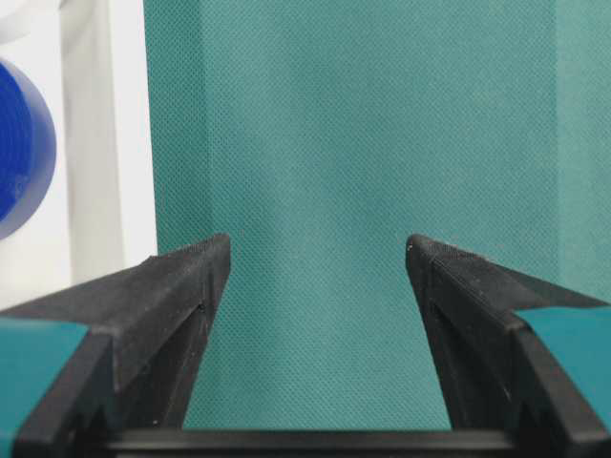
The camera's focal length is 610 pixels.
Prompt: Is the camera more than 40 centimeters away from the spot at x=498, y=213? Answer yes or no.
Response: no

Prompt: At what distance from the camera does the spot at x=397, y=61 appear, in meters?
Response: 0.224 meters from the camera.

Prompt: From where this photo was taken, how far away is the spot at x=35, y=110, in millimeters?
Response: 211 millimeters or so.

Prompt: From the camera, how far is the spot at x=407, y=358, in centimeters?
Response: Somewhere near 22.1 centimeters.

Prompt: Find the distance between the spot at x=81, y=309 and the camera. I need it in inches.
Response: 4.1 inches or so.

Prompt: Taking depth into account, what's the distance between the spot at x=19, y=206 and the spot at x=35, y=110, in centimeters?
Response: My estimate is 3.4 centimeters.

